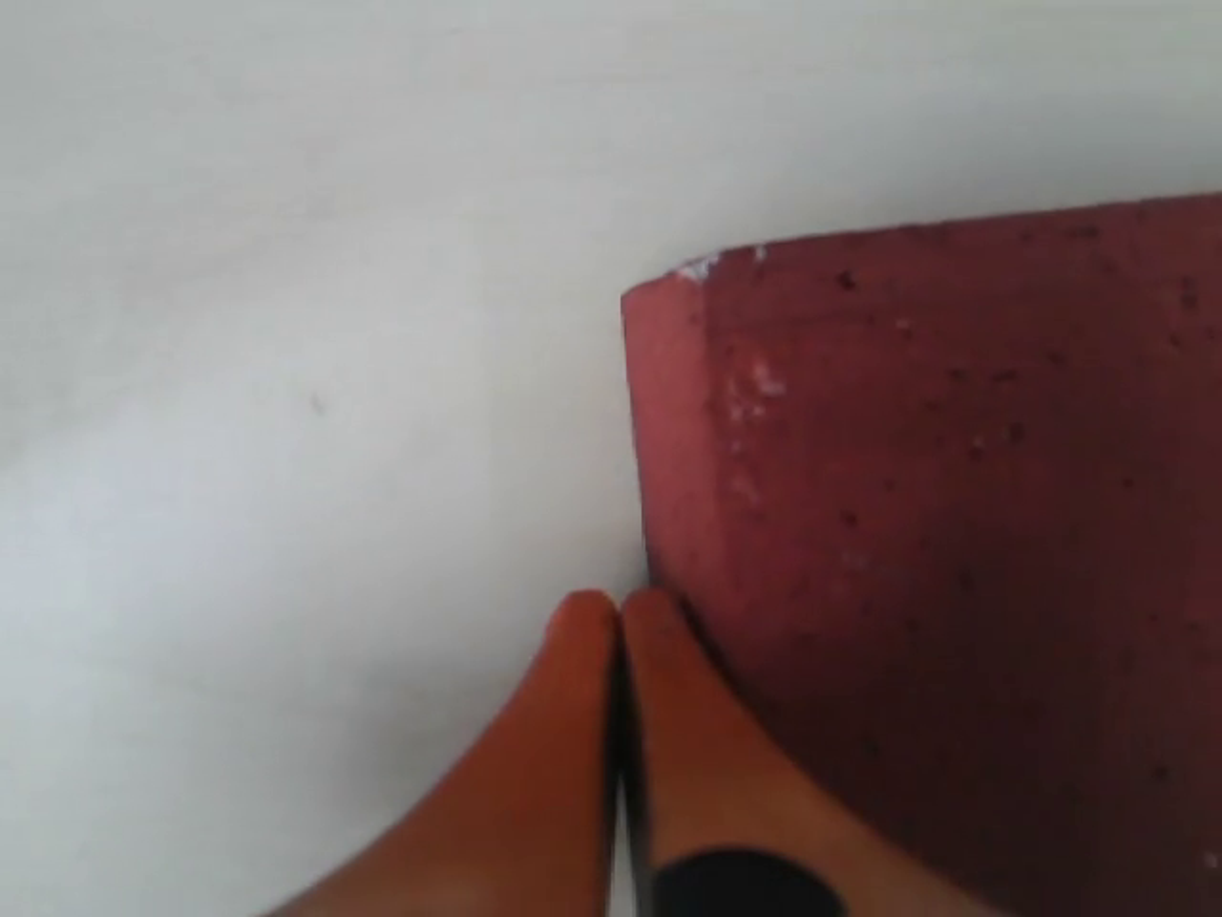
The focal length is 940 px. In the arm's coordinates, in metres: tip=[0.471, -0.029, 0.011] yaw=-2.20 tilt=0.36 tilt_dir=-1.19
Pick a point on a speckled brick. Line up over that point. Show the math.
Speckled brick: at (930, 444)
Where the gripper would land: (585, 611)
Offset right in the image ≈ 0.028 m
Offset up in the image ≈ 0.031 m
Image right, in the arm's axes = (cos(yaw), sin(yaw)) = (cos(-2.20), sin(-2.20)) = (-0.589, -0.808)
Image up, in the arm's axes = (-sin(yaw), cos(yaw)) = (0.808, -0.589)
Move = offset right × image right + offset up × image up = 0.028 × (-0.589, -0.808) + 0.031 × (0.808, -0.589) = (0.009, -0.041) m
New position = tip + move = (0.471, -0.029) + (0.009, -0.041) = (0.480, -0.070) m
Distance to move = √(0.009² + (-0.041)²) = 0.042 m
Lined up to begin with (within 0.02 m)? 0.042 ≥ 0.02, so no
